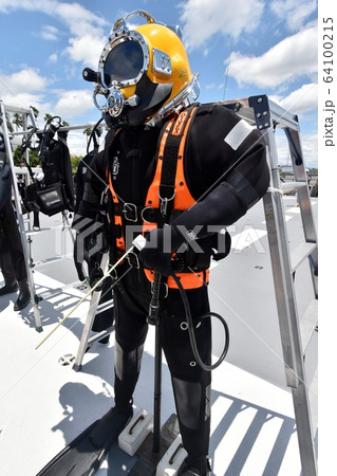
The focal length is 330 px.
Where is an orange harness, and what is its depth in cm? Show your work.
Location: (166, 193)
Edges: (168, 286), (172, 119)
Size in pixels = sqrt((172 - 168)^2 + (286 - 119)^2) = 167 px
Physical size ≈ 50.7 cm
Distance from the camera = focal length * physical size / size in pixels = 330 * 50.7 / 167 = 100.2 cm
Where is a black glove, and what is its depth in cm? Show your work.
Location: (161, 249)
Edges: (151, 269), (171, 225)
Size in pixels = sqrt((171 - 151)^2 + (269 - 225)^2) = 48 px
Physical size ≈ 13.6 cm
Distance from the camera = focal length * physical size / size in pixels = 330 * 13.6 / 48 = 93.5 cm
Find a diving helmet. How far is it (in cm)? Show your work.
Location: (143, 73)
Edges: (128, 124), (156, 21)
Size in pixels = sqrt((156 - 128)^2 + (124 - 21)^2) = 107 px
Physical size ≈ 34.0 cm
Distance from the camera = focal length * physical size / size in pixels = 330 * 34.0 / 107 = 104.9 cm
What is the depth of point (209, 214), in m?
0.901
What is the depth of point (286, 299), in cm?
103.4
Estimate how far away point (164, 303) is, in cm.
111.5
